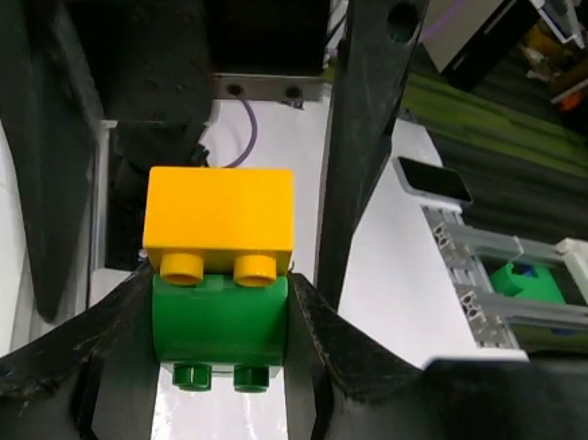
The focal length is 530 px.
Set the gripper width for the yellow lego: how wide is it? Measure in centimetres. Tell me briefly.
For the yellow lego, the width is 3.1 cm.
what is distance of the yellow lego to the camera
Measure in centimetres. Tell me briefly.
The yellow lego lies at roughly 11.2 cm from the camera.
